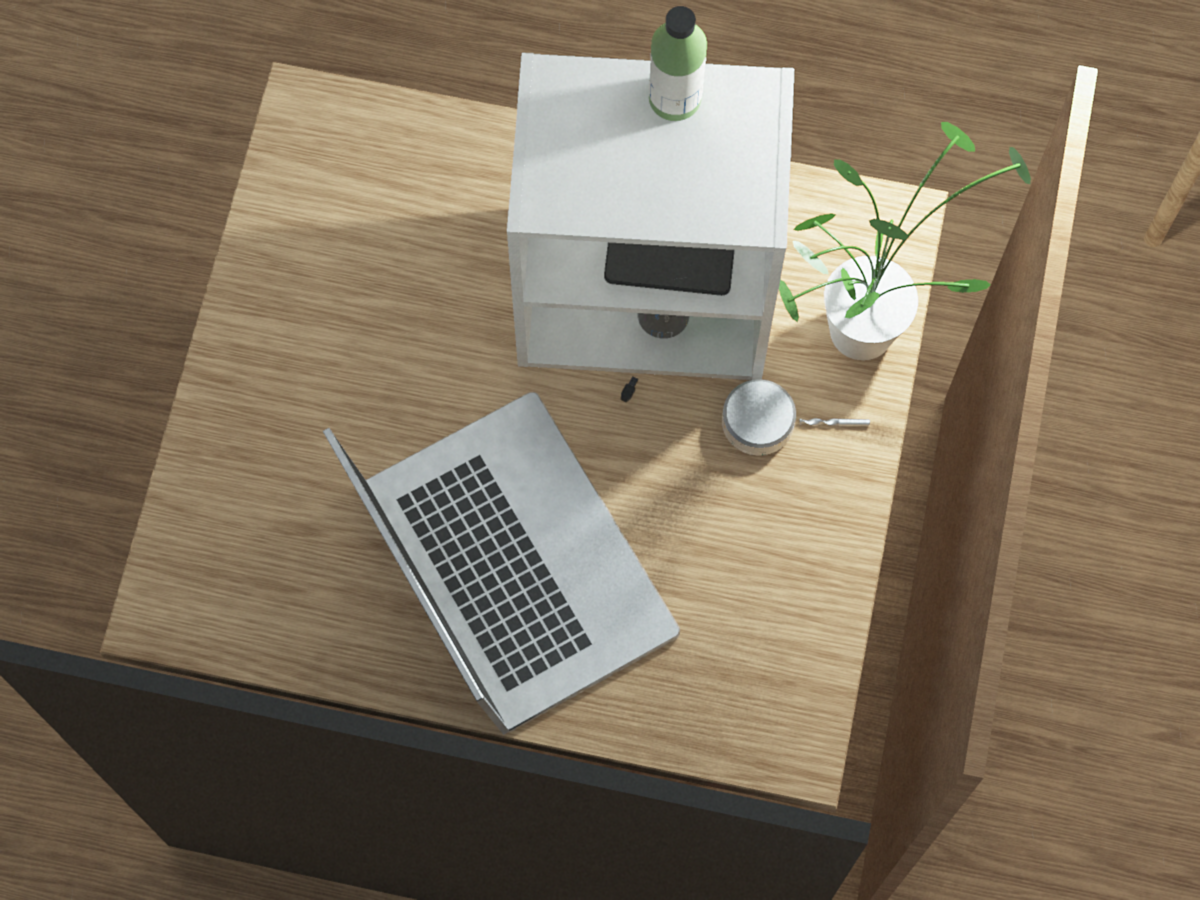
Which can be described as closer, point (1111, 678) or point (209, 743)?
point (209, 743)

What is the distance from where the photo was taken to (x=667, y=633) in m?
2.66

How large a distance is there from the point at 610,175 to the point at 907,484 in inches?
45.46

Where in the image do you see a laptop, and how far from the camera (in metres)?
[516, 561], 2.685 metres

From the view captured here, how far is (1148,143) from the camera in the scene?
11.948 ft

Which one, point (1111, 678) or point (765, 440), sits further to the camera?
point (1111, 678)

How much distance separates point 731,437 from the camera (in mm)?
2725

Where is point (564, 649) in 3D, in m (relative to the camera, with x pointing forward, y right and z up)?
(2.651, -0.040, -0.226)

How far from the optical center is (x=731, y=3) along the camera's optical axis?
12.209 feet

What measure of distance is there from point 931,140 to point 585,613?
1.30m

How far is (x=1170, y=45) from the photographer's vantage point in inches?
145.63

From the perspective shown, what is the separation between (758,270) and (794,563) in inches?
13.64

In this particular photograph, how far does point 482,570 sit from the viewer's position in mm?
2681

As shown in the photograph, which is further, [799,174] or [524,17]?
[524,17]

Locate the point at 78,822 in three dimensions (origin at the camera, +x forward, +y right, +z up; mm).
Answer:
(3283, -731, -522)

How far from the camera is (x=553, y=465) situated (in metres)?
2.73

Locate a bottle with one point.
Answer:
(677, 66)

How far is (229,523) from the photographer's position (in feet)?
8.90

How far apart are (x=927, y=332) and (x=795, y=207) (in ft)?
2.43
